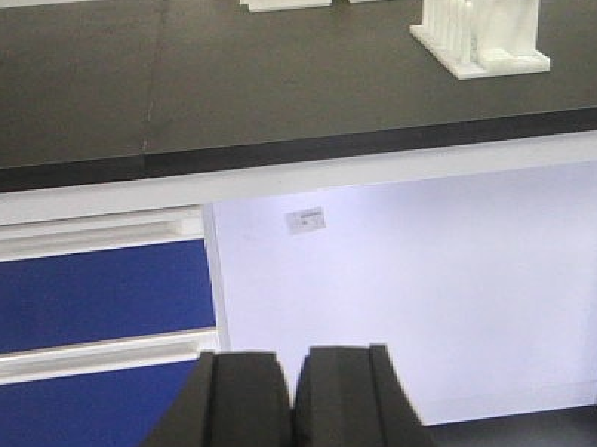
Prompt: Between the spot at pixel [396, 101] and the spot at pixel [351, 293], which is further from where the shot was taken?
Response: The spot at pixel [351, 293].

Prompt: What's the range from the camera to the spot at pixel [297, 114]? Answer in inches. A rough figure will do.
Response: About 28 inches.

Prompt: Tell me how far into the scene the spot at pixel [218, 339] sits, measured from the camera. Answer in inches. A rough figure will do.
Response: About 30 inches.

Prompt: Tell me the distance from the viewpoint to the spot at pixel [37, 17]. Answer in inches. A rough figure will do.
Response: About 46 inches.

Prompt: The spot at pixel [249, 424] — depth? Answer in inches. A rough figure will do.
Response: About 4 inches.

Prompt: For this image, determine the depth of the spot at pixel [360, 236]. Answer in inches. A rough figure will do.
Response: About 46 inches.

